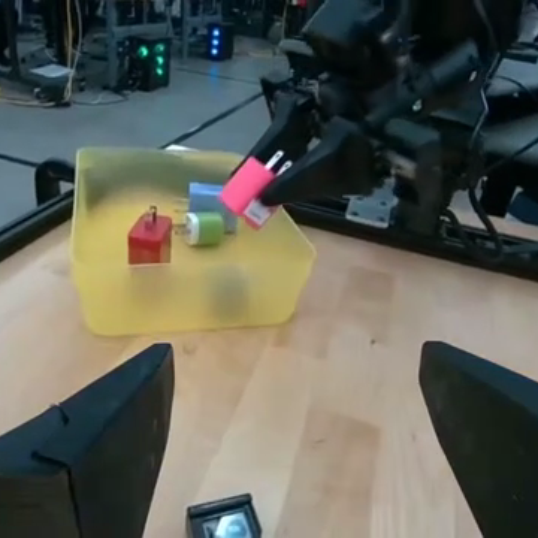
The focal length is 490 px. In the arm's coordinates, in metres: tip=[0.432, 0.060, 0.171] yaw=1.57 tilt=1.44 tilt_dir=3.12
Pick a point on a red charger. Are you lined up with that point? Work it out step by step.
Red charger: pixel (148, 238)
Where the gripper would land, going straight down: below the picture
Error right in the picture ≈ -0.079 m
Error up in the picture ≈ 0.271 m
Picture right, in the arm's axes = (cos(yaw), sin(yaw)) = (cos(1.57), sin(1.57)) = (0.001, 1.000)
Picture up, in the arm's axes = (-sin(yaw), cos(yaw)) = (-1.000, 0.001)
Move = error right * picture right + error up * picture up = -0.079 * (0.001, 1.000) + 0.271 * (-1.000, 0.001) = (-0.271, -0.079) m
Goal = tip + move = (0.432, 0.060) + (-0.271, -0.079) = (0.161, -0.019) m
Distance to move = sqrt((-0.271)^2 + (-0.079)^2) = 0.282 m
Lined up (within 0.02 m)? 0.282 >= 0.02, so no
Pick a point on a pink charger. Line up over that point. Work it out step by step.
Pink charger: pixel (254, 174)
Where the gripper would land, going straight down: below the picture
Error right in the picture ≈ -0.003 m
Error up in the picture ≈ 0.247 m
Picture right, in the arm's axes = (cos(yaw), sin(yaw)) = (cos(1.57), sin(1.57)) = (0.001, 1.000)
Picture up, in the arm's axes = (-sin(yaw), cos(yaw)) = (-1.000, 0.001)
Move = error right * picture right + error up * picture up = -0.003 * (0.001, 1.000) + 0.247 * (-1.000, 0.001) = (-0.247, -0.003) m
Goal = tip + move = (0.432, 0.060) + (-0.247, -0.003) = (0.185, 0.057) m
Distance to move = sqrt((-0.247)^2 + (-0.003)^2) = 0.247 m
Lined up already (within 0.02 m)? 0.247 >= 0.02, so no
